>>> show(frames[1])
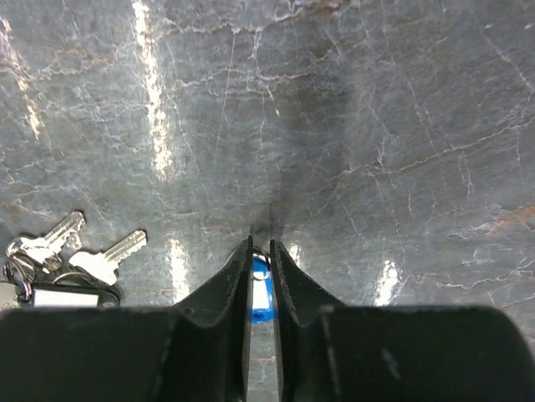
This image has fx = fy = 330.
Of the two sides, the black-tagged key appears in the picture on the left.
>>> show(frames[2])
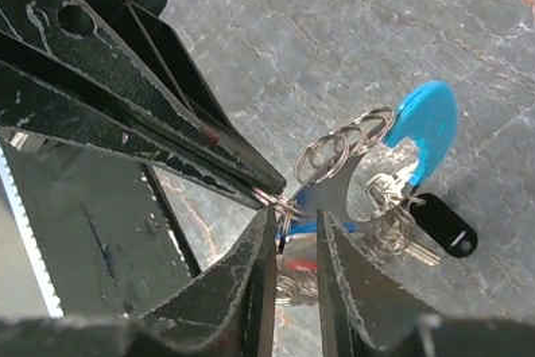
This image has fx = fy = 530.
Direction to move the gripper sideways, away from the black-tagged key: left.
